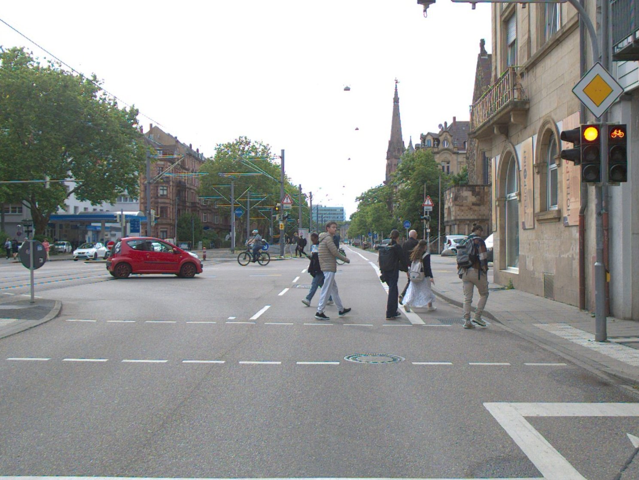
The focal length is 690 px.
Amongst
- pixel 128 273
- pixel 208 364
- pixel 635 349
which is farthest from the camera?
pixel 128 273

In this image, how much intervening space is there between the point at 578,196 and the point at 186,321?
8.12m

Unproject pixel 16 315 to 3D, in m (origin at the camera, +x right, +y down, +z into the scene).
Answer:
(-5.37, 1.27, 12.62)

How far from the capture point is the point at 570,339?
1031 centimetres

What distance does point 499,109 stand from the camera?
18.7 meters

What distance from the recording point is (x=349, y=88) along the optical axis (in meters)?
37.2

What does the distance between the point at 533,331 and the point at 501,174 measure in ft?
34.0

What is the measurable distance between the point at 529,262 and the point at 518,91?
4214 mm

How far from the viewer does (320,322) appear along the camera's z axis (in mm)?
12545

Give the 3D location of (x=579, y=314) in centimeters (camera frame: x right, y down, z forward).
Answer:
(499, 135, 1305)

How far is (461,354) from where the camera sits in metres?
9.06

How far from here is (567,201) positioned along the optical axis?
47.8 ft

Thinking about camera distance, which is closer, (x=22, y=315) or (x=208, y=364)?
(x=208, y=364)

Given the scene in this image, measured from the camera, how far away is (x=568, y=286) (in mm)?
14675

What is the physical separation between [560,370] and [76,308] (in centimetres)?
1058

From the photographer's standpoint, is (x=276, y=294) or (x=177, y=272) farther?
(x=177, y=272)

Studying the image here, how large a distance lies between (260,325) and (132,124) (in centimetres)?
7246

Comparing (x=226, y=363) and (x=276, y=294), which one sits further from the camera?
(x=276, y=294)

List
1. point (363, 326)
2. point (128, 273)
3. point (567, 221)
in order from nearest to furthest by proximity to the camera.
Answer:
point (363, 326), point (567, 221), point (128, 273)

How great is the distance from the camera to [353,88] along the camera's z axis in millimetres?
37185

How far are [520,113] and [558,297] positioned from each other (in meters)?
5.02

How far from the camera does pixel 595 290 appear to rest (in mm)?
12911

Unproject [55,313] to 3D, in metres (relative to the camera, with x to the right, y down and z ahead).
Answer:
(-4.88, 1.29, 13.15)
